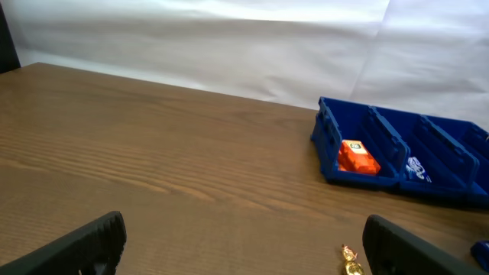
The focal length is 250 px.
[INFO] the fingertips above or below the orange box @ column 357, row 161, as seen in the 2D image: below
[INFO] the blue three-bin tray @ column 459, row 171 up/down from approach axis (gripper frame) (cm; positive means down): 13.3
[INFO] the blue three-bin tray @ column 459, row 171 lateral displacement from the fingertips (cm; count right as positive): 31.1
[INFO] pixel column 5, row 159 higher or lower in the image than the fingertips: higher
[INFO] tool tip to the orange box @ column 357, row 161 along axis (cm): 25.5
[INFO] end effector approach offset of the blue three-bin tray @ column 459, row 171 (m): 0.254
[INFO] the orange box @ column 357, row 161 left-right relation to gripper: right
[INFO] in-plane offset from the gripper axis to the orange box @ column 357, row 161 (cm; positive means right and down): [16.0, 12.2]
